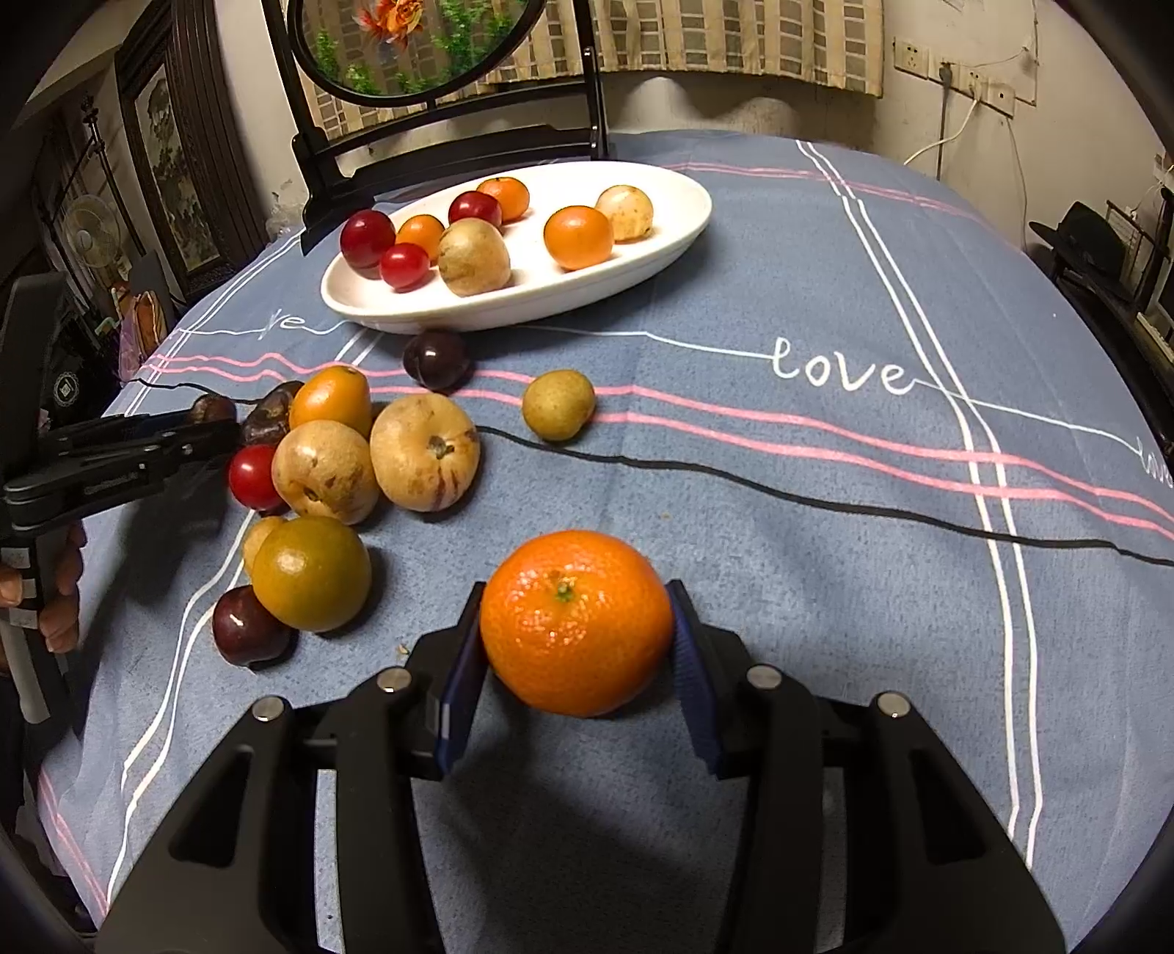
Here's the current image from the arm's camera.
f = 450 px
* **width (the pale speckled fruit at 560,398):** 2.8 centimetres
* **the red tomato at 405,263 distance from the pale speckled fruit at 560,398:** 17.0 centimetres
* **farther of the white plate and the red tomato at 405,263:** the red tomato
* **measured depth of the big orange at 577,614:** 9.1 centimetres
